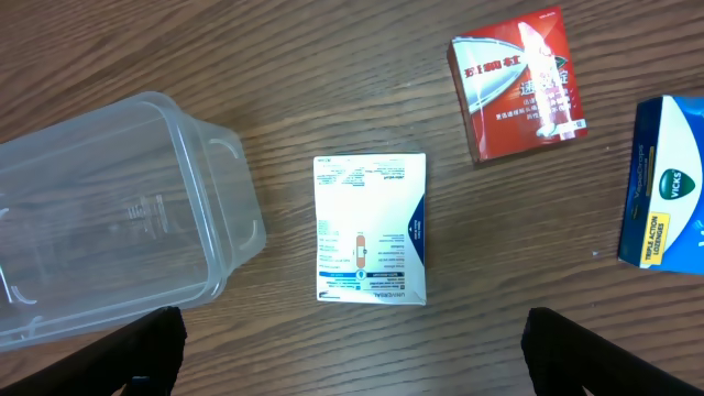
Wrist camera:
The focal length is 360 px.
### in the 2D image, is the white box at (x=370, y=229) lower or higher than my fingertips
higher

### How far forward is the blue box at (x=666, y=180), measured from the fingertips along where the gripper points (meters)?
approx. 0.140 meters

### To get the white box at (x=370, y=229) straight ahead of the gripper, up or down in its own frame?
down

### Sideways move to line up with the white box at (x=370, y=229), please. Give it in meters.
0.014 meters to the right

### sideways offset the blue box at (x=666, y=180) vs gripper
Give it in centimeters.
20.3 centimeters to the right

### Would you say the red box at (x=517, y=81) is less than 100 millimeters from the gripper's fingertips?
no

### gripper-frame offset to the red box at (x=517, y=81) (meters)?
0.111 meters to the right, 0.042 meters up, 0.176 meters forward

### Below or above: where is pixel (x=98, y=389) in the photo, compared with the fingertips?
below

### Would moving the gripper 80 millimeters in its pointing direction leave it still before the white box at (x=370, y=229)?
yes

